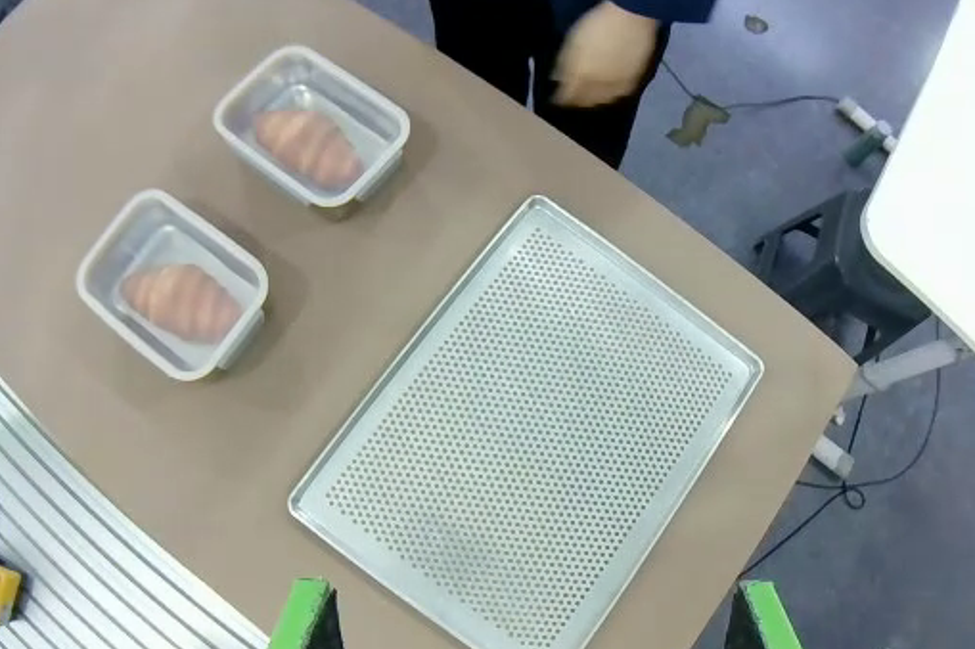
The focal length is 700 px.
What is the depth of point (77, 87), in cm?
66.4
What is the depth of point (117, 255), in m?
0.610
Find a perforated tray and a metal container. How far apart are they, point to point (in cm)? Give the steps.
Perforated tray: at (504, 481), depth ≈ 65.9 cm
Metal container: at (156, 232), depth ≈ 63.9 cm
Difference in the image plane ≈ 44.7 cm
Depth difference = 65.9 - 63.9 = 2.0 cm
Distance = √(difference in the image plane² + depth difference²) = √(44.7² + 2.0²) = 44.7 cm
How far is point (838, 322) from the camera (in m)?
1.608
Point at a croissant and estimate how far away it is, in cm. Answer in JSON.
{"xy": [181, 299], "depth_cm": 60.1}
